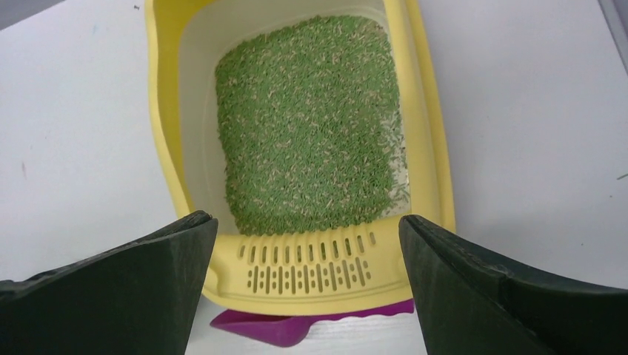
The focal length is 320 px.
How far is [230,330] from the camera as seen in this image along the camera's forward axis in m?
0.353

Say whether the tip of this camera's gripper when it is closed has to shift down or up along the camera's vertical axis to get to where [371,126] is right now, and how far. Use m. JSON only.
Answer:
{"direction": "up", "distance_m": 0.078}

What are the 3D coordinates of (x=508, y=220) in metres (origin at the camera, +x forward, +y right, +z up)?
(0.343, 0.213, -0.048)

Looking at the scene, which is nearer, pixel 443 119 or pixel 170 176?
pixel 170 176

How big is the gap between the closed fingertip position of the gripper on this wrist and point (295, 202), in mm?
234

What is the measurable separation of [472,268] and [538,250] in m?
0.325

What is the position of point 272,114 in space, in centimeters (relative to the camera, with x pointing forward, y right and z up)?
(41.2, -5.0, 7.9)

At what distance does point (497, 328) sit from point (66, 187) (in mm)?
610

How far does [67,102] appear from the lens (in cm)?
51.9

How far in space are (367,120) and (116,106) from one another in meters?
0.388

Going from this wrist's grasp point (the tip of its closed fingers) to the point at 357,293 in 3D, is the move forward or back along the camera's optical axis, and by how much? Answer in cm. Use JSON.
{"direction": "forward", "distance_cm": 13.8}

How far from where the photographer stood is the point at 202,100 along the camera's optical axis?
41.1 cm

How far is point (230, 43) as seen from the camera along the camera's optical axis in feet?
1.398

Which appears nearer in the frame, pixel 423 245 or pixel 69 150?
pixel 423 245

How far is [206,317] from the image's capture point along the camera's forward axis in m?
0.419

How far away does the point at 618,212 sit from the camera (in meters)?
0.319

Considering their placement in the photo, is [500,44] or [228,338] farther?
[228,338]

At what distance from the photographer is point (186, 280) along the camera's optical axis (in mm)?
115

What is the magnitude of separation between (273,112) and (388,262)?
0.237 meters

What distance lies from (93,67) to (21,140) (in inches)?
7.18

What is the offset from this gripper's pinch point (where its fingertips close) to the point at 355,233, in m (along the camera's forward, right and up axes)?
(0.154, 0.044, -0.036)

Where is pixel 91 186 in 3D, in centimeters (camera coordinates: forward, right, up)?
(48.9, -34.0, -1.7)

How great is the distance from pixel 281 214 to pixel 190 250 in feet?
0.893

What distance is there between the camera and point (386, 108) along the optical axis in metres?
0.384

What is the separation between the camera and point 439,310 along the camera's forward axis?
4.03 inches

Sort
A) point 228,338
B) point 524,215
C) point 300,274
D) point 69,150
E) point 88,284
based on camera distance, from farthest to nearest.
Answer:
point 69,150
point 228,338
point 524,215
point 300,274
point 88,284

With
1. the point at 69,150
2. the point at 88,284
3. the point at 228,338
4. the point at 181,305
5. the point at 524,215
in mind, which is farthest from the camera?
the point at 69,150
